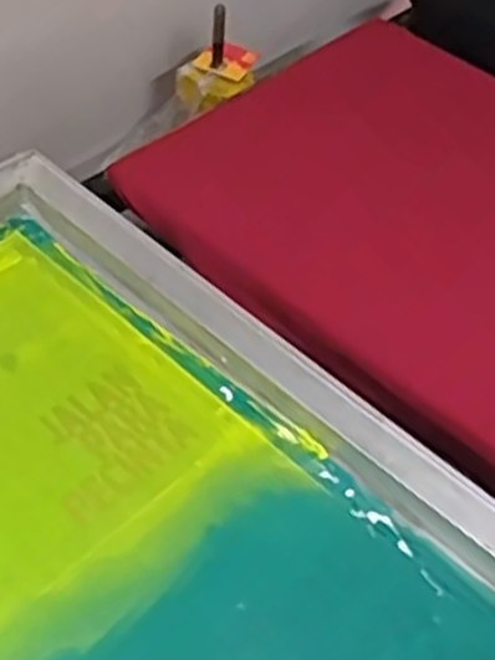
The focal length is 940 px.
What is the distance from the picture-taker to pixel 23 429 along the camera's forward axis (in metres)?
0.651

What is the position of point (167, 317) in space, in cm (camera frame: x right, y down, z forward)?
(-6.1, -1.0, 71.9)

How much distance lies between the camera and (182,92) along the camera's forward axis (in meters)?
0.989

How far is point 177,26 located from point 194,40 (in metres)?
0.027

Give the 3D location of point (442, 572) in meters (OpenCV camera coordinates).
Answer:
(0.124, 0.154, 0.611)

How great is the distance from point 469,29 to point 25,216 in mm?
588

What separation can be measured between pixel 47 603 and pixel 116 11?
0.715 m

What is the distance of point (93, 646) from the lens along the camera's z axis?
553mm

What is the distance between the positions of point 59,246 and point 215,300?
0.497ft

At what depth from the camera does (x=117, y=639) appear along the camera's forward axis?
21.97 inches

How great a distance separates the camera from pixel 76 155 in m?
1.129

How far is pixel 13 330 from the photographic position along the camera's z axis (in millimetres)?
712

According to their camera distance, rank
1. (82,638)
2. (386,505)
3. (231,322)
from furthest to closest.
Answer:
(231,322), (386,505), (82,638)

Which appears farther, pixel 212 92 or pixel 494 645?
pixel 212 92

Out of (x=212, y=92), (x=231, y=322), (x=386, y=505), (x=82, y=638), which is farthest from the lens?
(x=212, y=92)

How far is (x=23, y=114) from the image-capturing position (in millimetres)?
1087

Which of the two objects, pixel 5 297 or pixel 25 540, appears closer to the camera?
pixel 25 540

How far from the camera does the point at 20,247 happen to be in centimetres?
76.8

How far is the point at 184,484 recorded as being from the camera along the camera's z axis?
2.094ft

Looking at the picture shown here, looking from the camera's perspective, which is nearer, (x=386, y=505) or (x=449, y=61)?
(x=386, y=505)

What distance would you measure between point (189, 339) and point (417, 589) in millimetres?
241

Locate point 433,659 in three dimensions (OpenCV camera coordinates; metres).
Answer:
(0.110, 0.194, 0.570)

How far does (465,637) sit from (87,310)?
35.9cm
